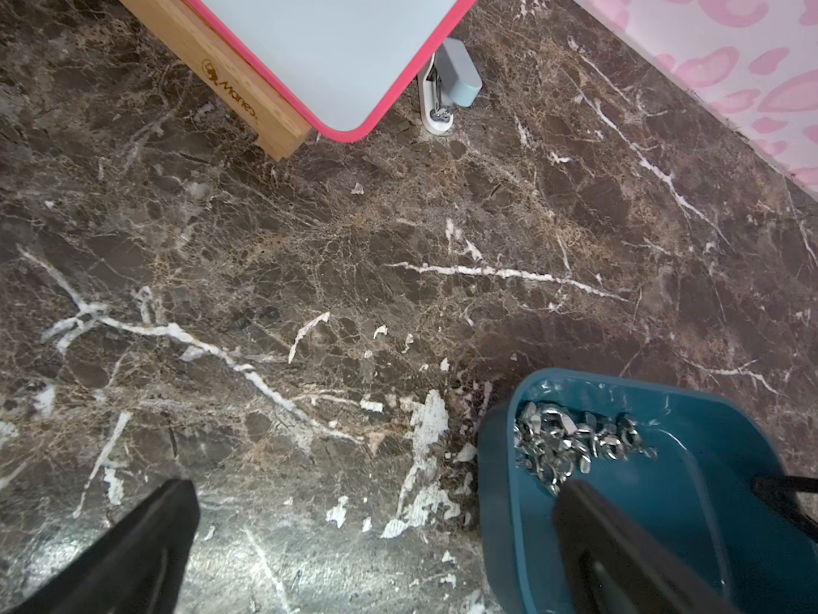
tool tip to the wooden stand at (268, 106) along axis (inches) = 6.4
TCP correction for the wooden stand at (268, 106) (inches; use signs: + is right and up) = [-2.3, 3.0]
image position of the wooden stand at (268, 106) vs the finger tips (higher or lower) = higher
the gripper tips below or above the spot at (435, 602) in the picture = above
